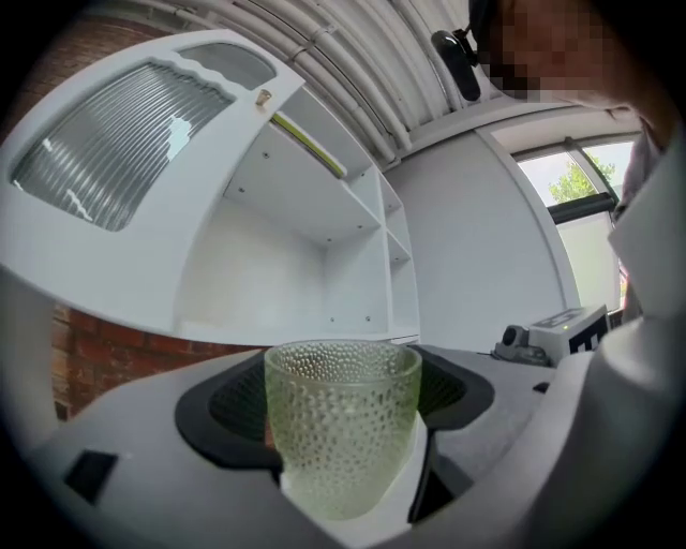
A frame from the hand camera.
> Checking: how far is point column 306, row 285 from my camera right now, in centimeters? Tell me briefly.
Point column 306, row 285 appears at a camera distance of 51.0 cm.
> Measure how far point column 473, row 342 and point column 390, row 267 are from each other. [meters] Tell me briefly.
The distance from point column 473, row 342 to point column 390, row 267 is 0.590 m.
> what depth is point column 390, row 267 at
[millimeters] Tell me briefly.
Along the camera's viewing axis, point column 390, row 267 is 724 mm out.
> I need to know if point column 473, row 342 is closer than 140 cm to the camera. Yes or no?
Yes
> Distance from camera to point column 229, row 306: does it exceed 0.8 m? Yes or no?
No
